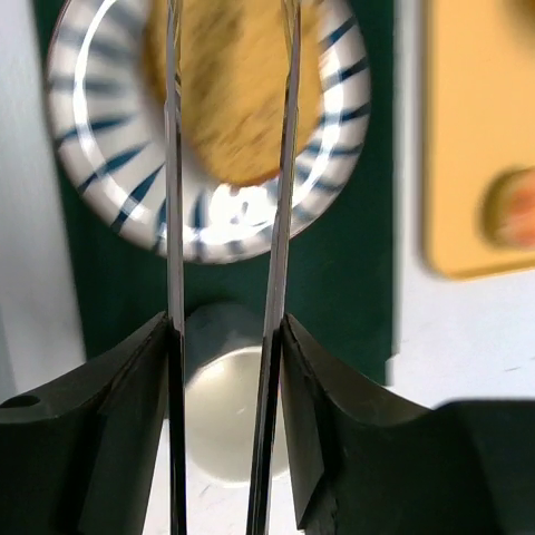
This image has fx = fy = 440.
Operator: Which way is the plate at (x=106, y=116), left or right of the gripper jaws?
Robot: Left
Operator: left or right for the yellow tray at (x=515, y=77)
Robot: Right
Operator: would 20 cm of forward travel leave the gripper short of the yellow tray at (x=515, y=77)
Robot: Yes
